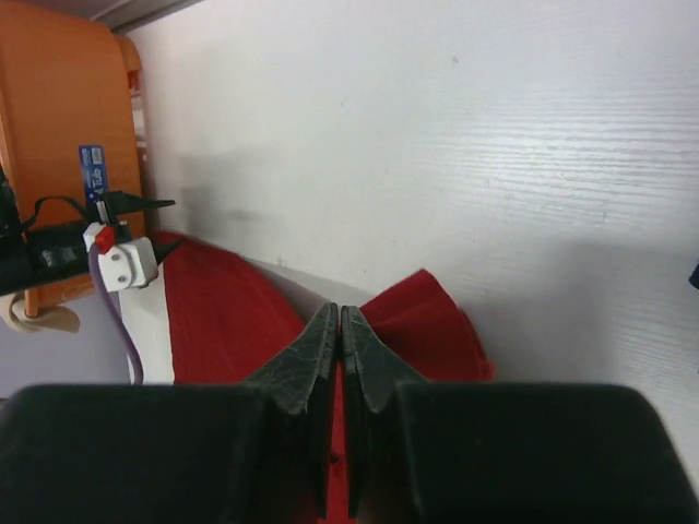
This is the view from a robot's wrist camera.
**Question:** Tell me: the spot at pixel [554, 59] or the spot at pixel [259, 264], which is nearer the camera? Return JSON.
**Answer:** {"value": "spot at pixel [554, 59]"}

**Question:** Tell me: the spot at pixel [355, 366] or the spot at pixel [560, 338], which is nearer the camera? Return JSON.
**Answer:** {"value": "spot at pixel [355, 366]"}

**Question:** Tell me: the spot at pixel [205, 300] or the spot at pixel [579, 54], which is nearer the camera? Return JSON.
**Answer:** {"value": "spot at pixel [579, 54]"}

